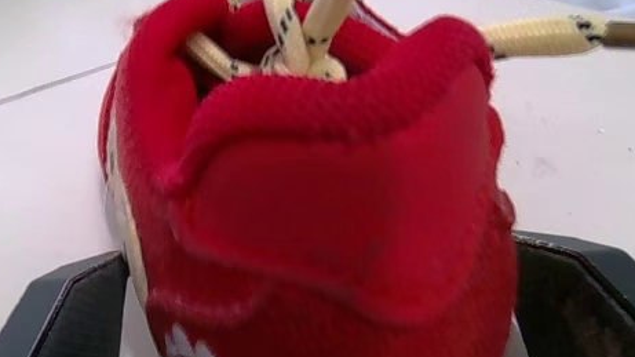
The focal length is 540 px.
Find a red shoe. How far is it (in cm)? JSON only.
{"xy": [321, 251], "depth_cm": 6.1}
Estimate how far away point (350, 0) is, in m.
0.069
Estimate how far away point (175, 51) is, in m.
0.081
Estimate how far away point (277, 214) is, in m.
0.062
